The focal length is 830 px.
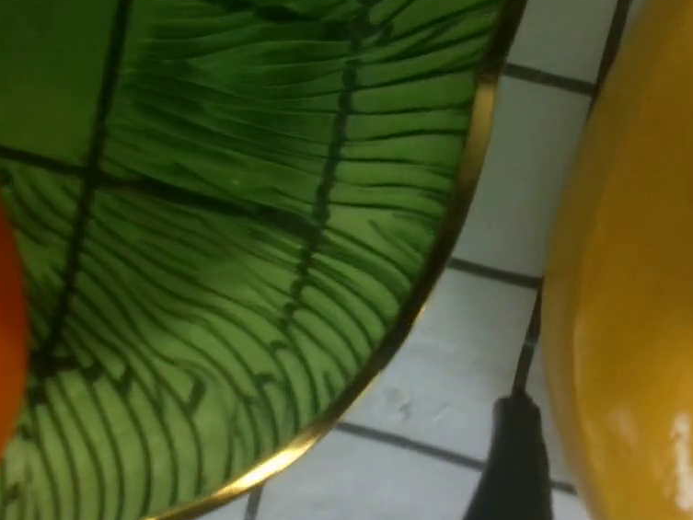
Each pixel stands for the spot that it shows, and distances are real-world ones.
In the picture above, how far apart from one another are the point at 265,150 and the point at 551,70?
0.062 m

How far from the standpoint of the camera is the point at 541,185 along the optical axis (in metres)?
0.174

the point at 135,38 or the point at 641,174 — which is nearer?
the point at 641,174

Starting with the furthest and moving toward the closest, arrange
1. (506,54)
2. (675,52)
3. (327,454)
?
(327,454) → (506,54) → (675,52)

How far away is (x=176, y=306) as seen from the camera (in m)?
0.178

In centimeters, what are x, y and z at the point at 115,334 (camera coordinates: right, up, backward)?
(-4.8, -1.6, -18.0)

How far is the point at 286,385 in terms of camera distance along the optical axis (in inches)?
6.63

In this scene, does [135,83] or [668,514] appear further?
[135,83]

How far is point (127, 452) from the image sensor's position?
16.9cm

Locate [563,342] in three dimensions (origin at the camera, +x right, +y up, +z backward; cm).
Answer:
(3.9, -1.5, -14.9)

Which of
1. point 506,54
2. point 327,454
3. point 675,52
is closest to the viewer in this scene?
point 675,52

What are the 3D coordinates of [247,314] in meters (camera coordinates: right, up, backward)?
(-0.020, -0.011, -0.172)

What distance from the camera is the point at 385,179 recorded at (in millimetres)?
163

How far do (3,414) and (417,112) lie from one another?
92mm

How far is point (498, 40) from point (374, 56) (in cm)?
2.5

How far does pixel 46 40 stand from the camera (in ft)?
0.580

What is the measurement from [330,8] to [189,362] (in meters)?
0.077

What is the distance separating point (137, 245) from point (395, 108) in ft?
0.203

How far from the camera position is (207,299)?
176 mm

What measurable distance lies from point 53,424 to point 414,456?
0.076 metres

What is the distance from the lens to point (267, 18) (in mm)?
170

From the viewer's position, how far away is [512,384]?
0.179m
